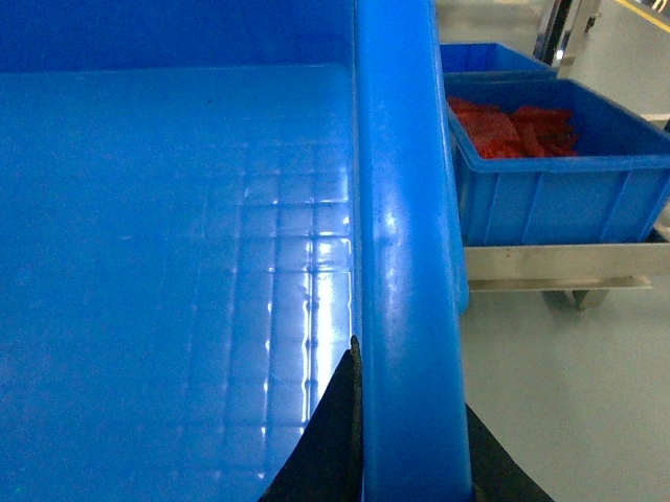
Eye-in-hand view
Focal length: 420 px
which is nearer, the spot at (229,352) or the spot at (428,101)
the spot at (428,101)

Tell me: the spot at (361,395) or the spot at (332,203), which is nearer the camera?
the spot at (361,395)

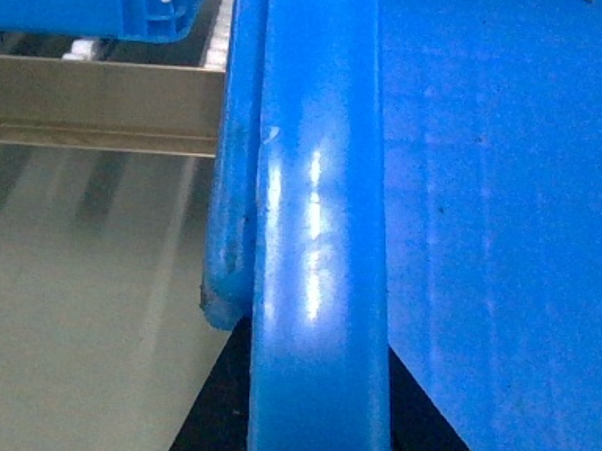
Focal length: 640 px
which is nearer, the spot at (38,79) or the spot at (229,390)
the spot at (229,390)

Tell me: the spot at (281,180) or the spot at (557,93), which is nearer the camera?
the spot at (281,180)

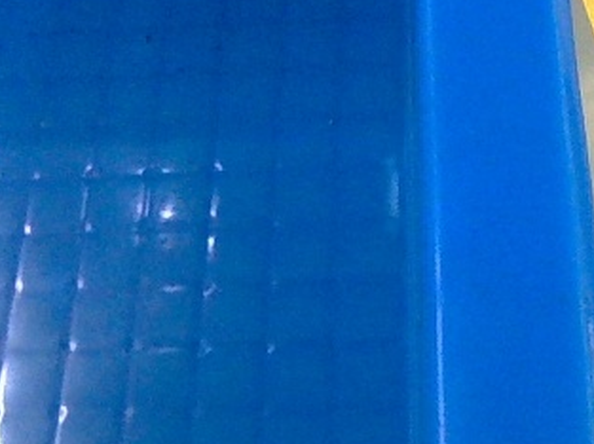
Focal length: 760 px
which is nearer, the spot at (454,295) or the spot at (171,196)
the spot at (454,295)

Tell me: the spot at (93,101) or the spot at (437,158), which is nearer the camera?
the spot at (437,158)

